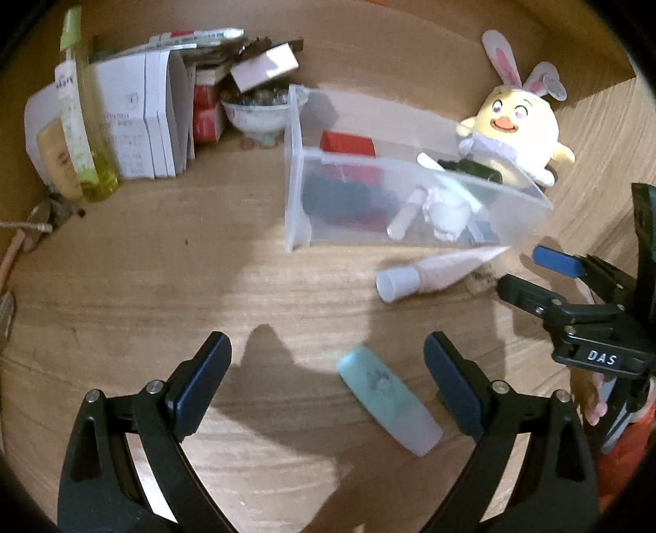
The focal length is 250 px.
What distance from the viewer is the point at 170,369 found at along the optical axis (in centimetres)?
11.4

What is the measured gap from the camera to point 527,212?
0.181 m

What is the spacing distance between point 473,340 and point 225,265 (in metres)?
0.186

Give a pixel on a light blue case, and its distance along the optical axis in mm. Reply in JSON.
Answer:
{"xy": [386, 402], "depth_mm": 112}

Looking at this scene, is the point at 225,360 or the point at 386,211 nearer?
the point at 225,360

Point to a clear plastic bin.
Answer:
(295, 213)

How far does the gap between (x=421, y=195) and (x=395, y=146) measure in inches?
6.58

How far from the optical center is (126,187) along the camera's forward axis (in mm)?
197

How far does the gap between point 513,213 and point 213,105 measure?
32.4 centimetres

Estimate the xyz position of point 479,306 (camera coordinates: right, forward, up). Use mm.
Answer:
(124, 177, -34)

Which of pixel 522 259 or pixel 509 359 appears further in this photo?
pixel 522 259

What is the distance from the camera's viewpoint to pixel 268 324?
143mm

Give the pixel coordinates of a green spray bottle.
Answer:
[82,123]

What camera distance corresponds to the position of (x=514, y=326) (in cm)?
17.0

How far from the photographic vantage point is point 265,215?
7.84 inches

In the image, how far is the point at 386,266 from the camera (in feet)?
0.614

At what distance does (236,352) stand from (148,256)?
0.104 meters

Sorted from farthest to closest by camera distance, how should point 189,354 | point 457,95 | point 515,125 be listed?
1. point 457,95
2. point 515,125
3. point 189,354

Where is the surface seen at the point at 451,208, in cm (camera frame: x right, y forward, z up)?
(9.4, 17.0, 4.3)

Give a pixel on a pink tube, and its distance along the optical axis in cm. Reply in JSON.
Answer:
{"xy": [435, 268], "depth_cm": 17.5}

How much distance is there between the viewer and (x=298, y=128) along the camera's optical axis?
0.137 metres
